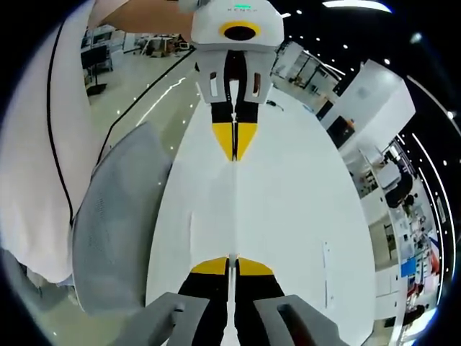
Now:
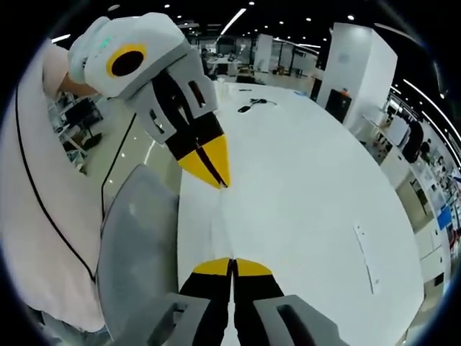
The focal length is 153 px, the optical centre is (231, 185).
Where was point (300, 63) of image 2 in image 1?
[318, 81]
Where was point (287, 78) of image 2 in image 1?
[301, 90]
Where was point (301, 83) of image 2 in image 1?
[312, 99]
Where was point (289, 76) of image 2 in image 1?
[303, 88]
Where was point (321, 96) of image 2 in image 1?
[327, 118]
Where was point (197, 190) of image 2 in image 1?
[191, 165]
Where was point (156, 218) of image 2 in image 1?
[146, 180]
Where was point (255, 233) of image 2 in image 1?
[235, 220]
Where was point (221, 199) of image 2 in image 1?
[211, 180]
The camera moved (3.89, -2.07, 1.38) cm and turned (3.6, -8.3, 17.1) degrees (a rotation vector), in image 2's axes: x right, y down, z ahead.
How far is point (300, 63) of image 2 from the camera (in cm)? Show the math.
Match in image 1: (318, 81)
Lens distortion: too large to triangulate
Depth ≈ 390.9 cm
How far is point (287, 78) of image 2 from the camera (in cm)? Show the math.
Match in image 1: (301, 90)
Lens distortion: too large to triangulate
Depth ≈ 454.2 cm
